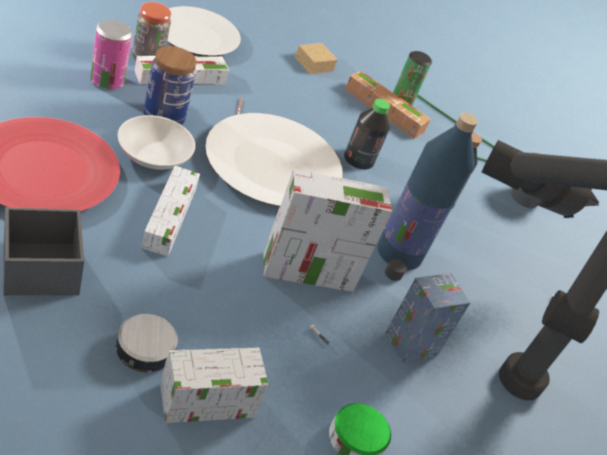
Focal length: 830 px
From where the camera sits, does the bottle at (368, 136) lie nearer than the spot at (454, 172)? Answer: no
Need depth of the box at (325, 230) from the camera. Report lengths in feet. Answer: 4.3
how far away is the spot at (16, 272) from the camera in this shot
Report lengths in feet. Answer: 3.8
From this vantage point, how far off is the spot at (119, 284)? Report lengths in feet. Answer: 4.2
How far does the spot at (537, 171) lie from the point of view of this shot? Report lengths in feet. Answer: 4.1
